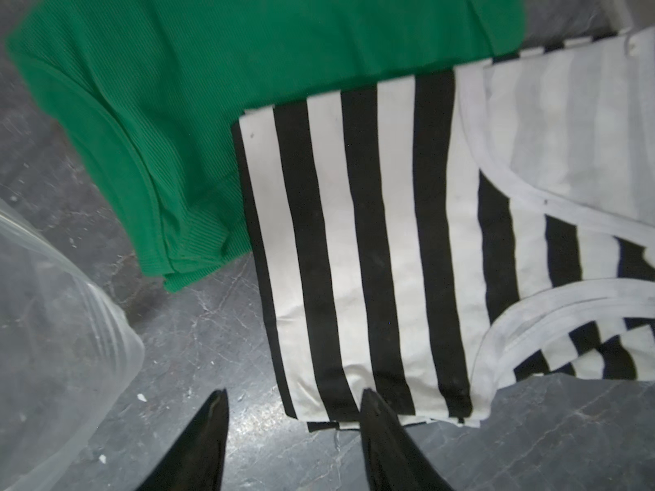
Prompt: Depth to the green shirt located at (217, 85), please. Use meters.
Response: Around 0.167 m.

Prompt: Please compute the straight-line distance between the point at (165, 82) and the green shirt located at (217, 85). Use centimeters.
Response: 3.0 cm

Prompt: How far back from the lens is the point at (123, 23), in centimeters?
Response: Approximately 13.9 cm.

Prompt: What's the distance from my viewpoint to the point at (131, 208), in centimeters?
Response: Roughly 15.2 cm.

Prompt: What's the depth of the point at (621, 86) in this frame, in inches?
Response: The camera is 7.5 in from the point at (621, 86).

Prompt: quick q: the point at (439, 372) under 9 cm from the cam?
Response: nope

